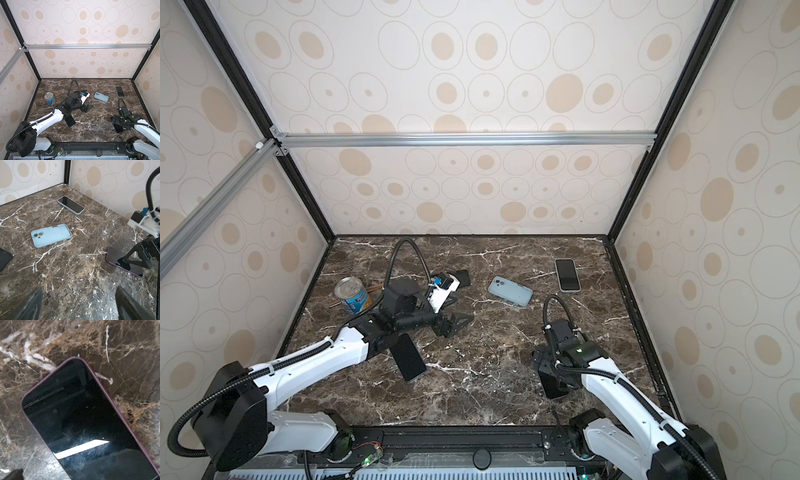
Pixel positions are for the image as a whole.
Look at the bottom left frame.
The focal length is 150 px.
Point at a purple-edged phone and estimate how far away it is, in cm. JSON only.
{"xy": [91, 439], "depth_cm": 13.0}
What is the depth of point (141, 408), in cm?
12.9
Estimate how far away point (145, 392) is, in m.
0.13
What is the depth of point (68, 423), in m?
0.13
